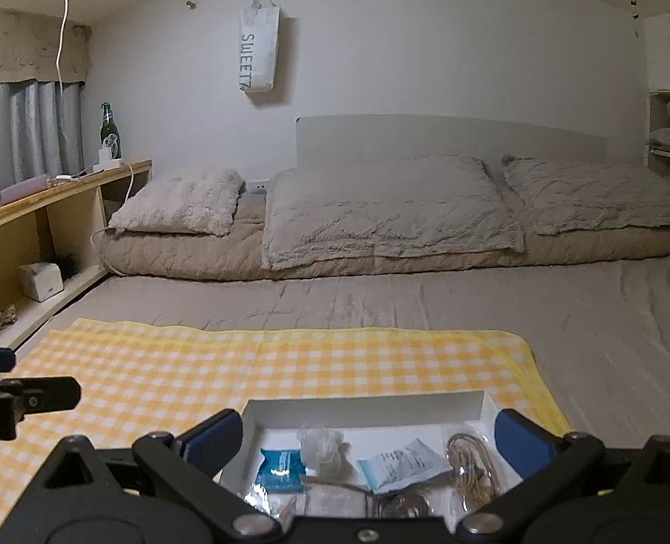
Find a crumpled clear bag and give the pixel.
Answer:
(322, 445)

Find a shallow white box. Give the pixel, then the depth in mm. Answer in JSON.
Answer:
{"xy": [363, 407], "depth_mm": 477}

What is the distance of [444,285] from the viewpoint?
912mm

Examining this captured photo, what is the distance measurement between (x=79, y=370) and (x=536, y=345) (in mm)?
857

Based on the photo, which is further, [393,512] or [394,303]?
[394,303]

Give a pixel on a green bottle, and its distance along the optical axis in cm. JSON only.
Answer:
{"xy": [110, 131], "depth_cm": 121.6}

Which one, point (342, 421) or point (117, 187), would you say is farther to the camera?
point (117, 187)

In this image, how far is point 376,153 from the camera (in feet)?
4.24

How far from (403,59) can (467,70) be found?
22.3 cm

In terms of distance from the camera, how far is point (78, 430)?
468 millimetres

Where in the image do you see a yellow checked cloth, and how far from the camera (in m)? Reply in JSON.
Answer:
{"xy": [269, 366], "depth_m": 0.640}

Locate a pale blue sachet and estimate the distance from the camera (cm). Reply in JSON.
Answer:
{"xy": [403, 468], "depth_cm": 37.5}

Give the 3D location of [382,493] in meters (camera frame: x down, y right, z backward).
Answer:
(0.226, 0.045, -0.352)

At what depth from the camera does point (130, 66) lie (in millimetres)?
1189

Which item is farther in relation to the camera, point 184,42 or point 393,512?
point 184,42

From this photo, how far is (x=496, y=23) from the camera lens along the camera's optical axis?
1.09 meters

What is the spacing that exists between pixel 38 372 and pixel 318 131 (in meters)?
1.08

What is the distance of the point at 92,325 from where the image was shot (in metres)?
0.77

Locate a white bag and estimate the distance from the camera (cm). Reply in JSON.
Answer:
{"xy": [259, 50], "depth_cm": 108.3}

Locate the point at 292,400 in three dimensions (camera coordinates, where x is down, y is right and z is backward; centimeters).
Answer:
(16.1, -5.5, -47.7)

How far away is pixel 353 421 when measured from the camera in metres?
0.48

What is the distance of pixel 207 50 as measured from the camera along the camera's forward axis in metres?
1.17

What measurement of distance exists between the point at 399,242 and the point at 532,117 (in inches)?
29.77
